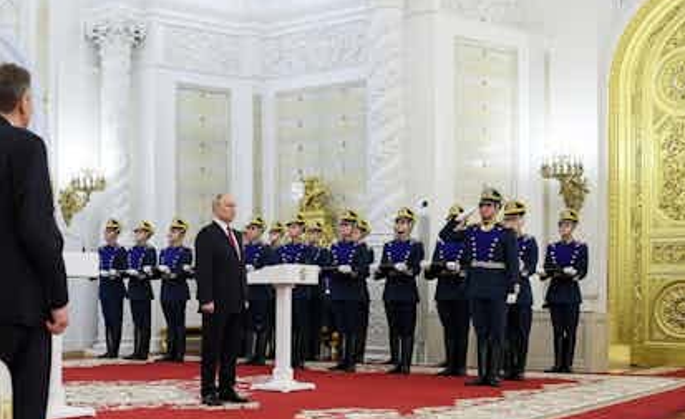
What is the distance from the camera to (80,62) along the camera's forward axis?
1474cm

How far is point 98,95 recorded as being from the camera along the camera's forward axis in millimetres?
14871

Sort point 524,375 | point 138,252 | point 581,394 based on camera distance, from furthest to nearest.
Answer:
point 138,252, point 524,375, point 581,394

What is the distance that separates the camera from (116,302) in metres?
13.2

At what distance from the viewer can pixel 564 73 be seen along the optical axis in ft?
45.0

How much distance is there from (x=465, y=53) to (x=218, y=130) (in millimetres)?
3900

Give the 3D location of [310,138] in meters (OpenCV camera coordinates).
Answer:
(-0.42, -0.95, 15.17)

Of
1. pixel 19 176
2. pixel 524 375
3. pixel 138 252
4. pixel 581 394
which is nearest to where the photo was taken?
pixel 19 176

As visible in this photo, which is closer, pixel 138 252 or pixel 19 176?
pixel 19 176

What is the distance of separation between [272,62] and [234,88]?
0.64m

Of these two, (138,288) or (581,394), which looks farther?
(138,288)

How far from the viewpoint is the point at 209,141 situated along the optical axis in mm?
15243

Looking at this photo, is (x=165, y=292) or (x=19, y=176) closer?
(x=19, y=176)

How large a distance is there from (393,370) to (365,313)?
0.86 m

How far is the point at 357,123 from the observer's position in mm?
14569

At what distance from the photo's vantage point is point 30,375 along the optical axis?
12.6 feet

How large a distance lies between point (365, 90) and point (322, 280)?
3.26 m

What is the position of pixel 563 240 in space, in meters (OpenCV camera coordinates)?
(2.28, 0.33, 11.79)

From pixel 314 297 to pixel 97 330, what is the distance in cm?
346

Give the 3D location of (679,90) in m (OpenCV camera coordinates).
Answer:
(3.94, -1.40, 13.37)

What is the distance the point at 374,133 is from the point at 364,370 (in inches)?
110

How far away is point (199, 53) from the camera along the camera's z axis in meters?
15.1

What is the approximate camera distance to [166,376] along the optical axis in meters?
10.2
